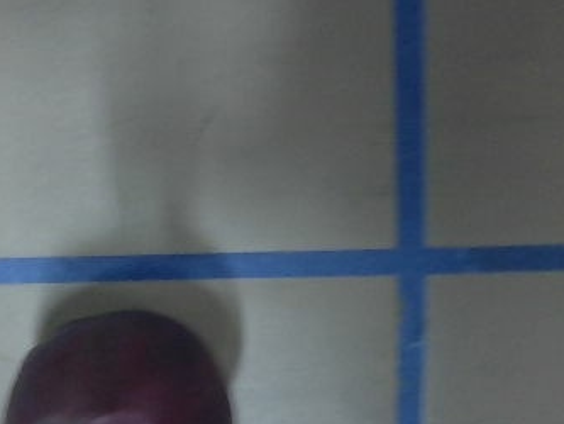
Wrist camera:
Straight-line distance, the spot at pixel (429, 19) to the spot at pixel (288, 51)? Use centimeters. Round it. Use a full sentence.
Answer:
The spot at pixel (288, 51) lies at a distance from the spot at pixel (429, 19) of about 5 centimeters.
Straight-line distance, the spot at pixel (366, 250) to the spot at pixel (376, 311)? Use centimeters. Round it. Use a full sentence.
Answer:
The spot at pixel (376, 311) lies at a distance from the spot at pixel (366, 250) of about 2 centimeters.
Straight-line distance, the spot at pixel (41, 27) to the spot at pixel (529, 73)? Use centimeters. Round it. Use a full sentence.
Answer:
The spot at pixel (529, 73) lies at a distance from the spot at pixel (41, 27) of about 16 centimeters.
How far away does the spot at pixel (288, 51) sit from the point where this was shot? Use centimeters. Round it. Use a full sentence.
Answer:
The camera is separated from the spot at pixel (288, 51) by 26 centimeters.
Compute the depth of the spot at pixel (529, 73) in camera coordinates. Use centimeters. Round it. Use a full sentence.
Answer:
The camera sees the spot at pixel (529, 73) at a depth of 27 centimeters.
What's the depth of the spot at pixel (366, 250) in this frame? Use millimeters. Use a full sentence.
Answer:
The range from the camera to the spot at pixel (366, 250) is 277 millimeters.
